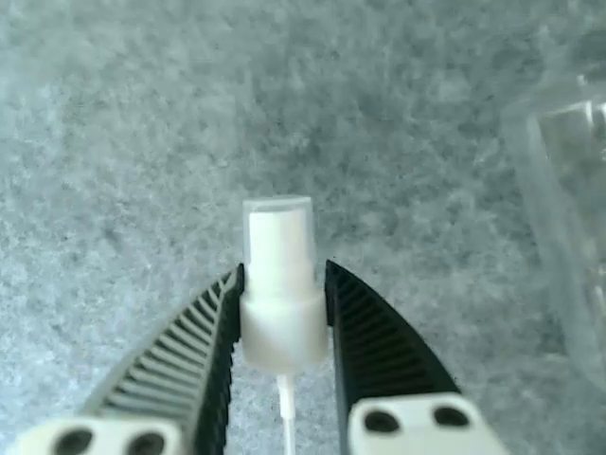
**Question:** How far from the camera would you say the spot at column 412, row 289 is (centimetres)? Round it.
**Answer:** Approx. 15 cm

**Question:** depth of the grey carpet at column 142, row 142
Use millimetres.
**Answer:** Approx. 154 mm

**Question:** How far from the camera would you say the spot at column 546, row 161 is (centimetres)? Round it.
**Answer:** Approx. 14 cm

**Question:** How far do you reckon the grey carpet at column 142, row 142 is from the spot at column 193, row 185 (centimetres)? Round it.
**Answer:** Approx. 2 cm

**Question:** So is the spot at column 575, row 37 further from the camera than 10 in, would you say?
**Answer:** Nope

